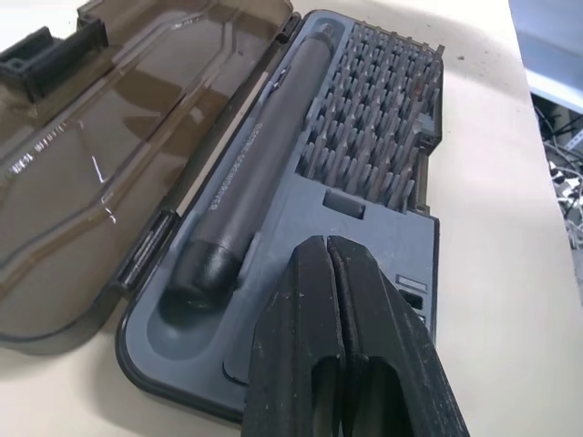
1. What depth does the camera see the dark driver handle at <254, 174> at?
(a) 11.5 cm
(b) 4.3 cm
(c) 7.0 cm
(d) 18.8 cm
a
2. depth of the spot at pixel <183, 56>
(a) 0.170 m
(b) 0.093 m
a
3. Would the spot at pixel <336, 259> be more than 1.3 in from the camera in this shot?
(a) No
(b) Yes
b
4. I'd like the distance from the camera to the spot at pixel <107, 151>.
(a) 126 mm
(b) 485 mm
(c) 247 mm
a
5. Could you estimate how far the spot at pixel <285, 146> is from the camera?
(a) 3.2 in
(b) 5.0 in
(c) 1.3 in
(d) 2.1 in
b
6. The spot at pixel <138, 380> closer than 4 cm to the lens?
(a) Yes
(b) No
b
